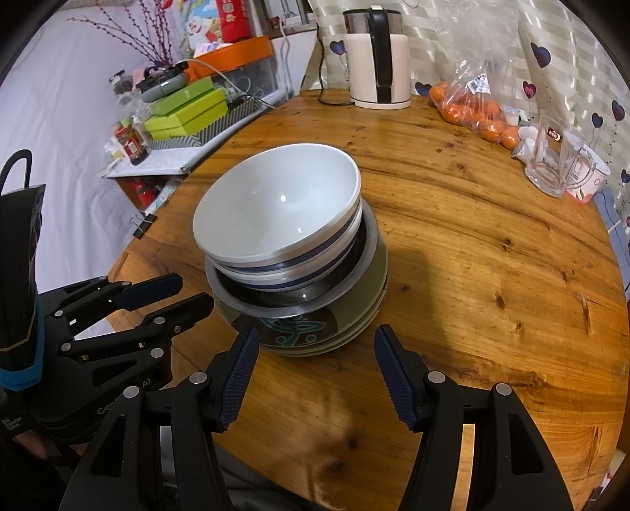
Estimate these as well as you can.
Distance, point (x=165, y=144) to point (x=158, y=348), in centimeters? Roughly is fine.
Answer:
Approximately 69 centimeters.
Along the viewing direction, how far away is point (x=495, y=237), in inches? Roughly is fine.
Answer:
Approximately 8 inches.
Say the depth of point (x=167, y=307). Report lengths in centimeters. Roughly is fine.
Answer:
Approximately 13 centimeters.
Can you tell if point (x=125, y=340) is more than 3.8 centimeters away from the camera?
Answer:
Yes.
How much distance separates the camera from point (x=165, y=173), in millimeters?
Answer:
Approximately 474 millimeters.
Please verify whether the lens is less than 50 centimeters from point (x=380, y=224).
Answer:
Yes.
